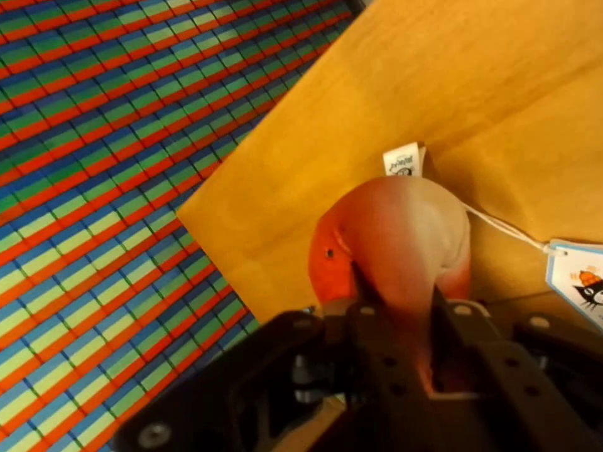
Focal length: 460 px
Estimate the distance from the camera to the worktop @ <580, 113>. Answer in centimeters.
15.6 centimeters
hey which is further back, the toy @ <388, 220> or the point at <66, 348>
The point at <66, 348>
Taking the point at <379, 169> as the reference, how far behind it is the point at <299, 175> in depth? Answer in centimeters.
3.9 centimeters
